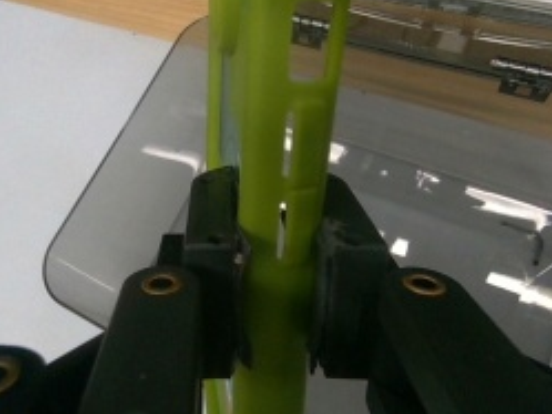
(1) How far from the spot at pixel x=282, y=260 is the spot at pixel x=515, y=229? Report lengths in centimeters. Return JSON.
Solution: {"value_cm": 24.7}
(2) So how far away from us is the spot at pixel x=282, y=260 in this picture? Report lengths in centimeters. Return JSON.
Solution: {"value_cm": 8.2}
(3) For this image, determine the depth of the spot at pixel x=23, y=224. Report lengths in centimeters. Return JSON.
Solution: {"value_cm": 33.7}
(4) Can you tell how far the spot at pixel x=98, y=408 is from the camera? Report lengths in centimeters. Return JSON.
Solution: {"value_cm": 4.8}
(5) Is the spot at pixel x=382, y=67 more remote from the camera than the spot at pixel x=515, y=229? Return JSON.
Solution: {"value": true}
